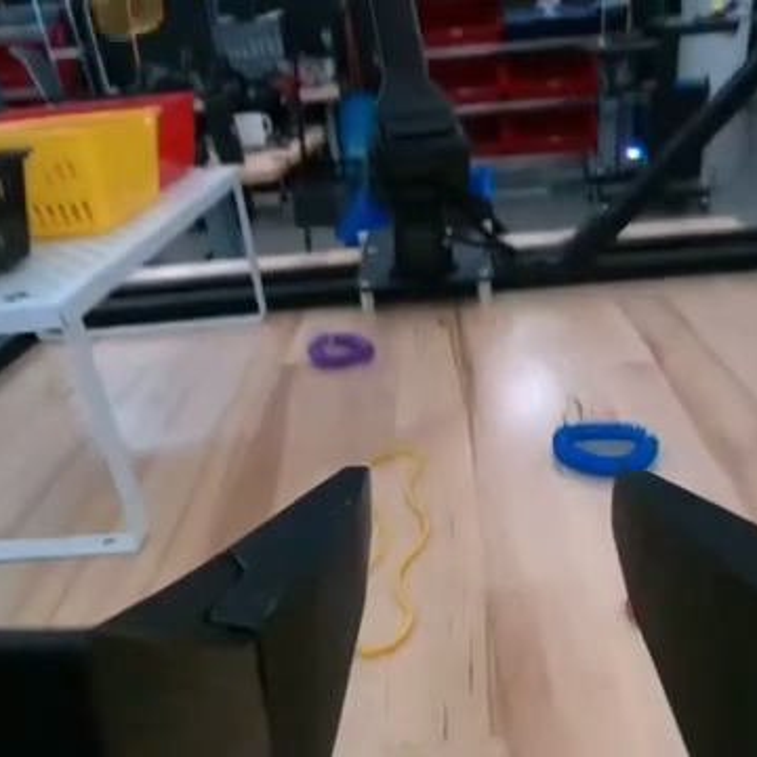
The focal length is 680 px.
The approach depth from the fingertips to the yellow bin at 89,169 is about 286 mm.
To point right at the yellow bin at 89,169, I need to shift 198 mm left and 40 mm up.
